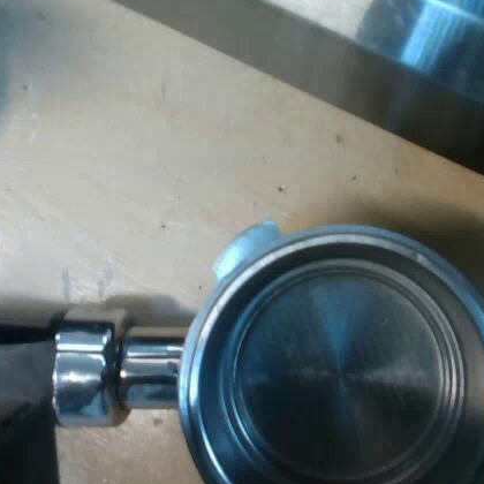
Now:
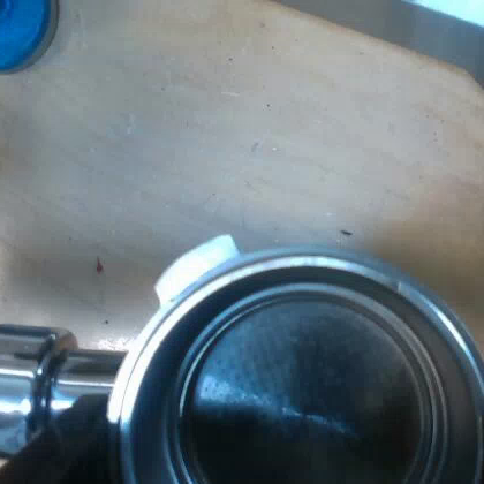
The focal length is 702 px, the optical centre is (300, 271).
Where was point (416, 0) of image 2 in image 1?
out of view
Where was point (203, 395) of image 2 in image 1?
moved
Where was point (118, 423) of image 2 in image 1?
moved
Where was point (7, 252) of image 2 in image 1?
out of view
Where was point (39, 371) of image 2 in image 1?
moved
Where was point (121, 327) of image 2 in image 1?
out of view
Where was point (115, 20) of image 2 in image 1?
[89, 100]
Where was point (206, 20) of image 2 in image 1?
[245, 119]
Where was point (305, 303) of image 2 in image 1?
moved
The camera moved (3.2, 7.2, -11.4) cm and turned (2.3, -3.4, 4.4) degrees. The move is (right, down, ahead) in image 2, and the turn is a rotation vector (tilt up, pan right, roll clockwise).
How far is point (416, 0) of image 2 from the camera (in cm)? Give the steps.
Match in image 1: out of view, so can't triangulate
Depth by eye ~ 21.6 cm
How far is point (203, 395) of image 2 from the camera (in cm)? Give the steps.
Match in image 1: it moved, so can't triangulate
Depth by eye ~ 12.0 cm
